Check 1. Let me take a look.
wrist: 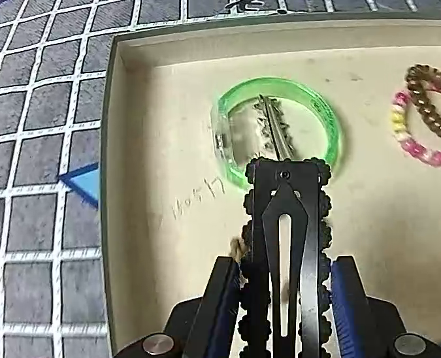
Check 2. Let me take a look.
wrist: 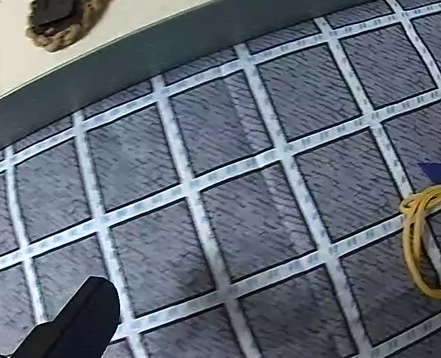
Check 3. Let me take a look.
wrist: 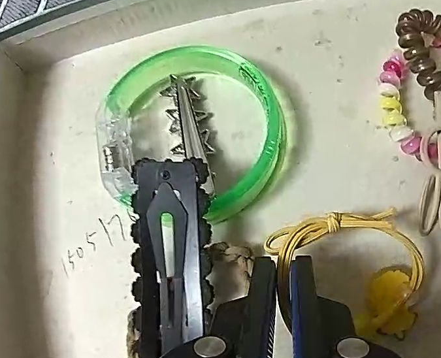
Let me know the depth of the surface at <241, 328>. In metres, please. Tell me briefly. 0.087 m.
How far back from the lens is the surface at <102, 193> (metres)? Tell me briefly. Close to 0.165 m.
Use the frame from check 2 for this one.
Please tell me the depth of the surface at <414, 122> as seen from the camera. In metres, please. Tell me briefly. Approximately 0.151 m.
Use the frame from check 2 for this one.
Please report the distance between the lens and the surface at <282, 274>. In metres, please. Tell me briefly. I'd estimate 0.141 m.
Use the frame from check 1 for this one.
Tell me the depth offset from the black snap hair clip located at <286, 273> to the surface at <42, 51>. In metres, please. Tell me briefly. Around 0.167 m, I think.
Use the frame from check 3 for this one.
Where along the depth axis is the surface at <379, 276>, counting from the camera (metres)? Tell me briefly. The surface at <379, 276> sits about 0.130 m away.
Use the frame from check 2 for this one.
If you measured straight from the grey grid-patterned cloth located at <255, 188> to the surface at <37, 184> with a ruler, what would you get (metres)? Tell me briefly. About 0.094 m.
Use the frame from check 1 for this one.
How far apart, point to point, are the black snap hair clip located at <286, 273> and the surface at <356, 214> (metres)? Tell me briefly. That's roughly 0.108 m.
